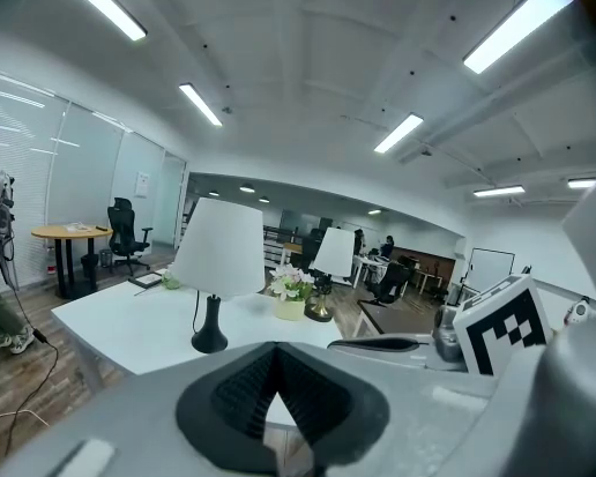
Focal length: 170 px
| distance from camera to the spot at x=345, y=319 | 2.4 m |
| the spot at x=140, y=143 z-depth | 2.2 m |
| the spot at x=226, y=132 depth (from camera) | 3.5 m |
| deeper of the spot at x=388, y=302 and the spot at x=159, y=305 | The spot at x=388, y=302 |
